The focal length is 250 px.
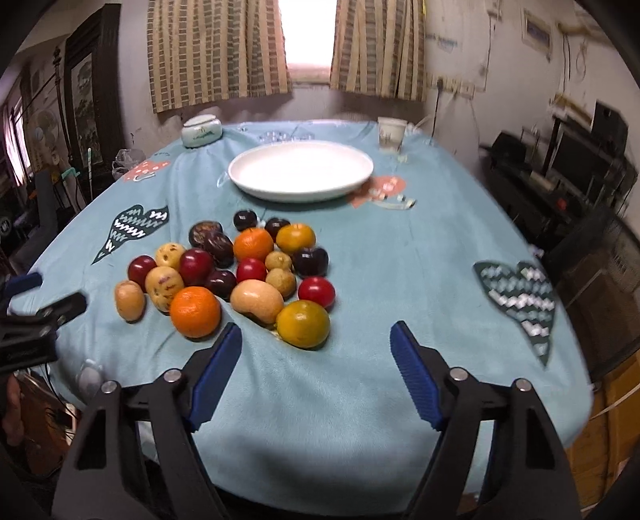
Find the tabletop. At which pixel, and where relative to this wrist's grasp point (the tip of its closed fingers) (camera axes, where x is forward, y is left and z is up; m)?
(400,280), offset (0.115, -0.085, 0.017)

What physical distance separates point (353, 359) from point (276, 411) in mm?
73

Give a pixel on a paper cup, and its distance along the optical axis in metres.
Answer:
[391,133], 0.505 metres

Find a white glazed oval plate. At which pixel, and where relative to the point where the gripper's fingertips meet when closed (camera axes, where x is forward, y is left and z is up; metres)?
(301,170), offset (0.314, 0.030, 0.208)

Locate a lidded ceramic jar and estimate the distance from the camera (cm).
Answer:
(200, 131), 60.5 cm

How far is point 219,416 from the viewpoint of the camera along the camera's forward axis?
13.7 centimetres

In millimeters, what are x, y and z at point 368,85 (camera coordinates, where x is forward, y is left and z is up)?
(892, -233, 798)

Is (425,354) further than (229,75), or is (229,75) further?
(229,75)

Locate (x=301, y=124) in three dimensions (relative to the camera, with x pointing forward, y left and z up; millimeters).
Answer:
(717, 49, 447)

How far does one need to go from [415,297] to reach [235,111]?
1.39 m

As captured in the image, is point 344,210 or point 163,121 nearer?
point 344,210

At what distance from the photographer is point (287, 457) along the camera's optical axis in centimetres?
11.9

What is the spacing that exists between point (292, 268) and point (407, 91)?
1.11 meters

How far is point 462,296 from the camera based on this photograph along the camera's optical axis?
8.84 inches

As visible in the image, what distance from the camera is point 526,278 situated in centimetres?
23.3

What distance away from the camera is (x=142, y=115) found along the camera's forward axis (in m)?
1.13

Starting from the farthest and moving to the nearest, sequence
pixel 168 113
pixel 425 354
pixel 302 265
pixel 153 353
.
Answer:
pixel 168 113 → pixel 302 265 → pixel 153 353 → pixel 425 354

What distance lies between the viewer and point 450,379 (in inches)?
2.61

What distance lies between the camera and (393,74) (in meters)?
0.83

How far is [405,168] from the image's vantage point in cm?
46.2

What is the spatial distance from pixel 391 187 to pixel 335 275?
232 mm
